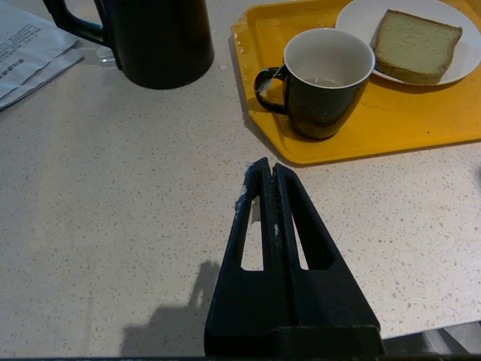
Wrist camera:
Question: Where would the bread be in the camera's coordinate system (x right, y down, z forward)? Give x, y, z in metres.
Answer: (0.239, -0.198, 0.447)

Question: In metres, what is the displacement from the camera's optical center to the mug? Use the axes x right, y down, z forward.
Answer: (0.096, -0.133, 0.382)

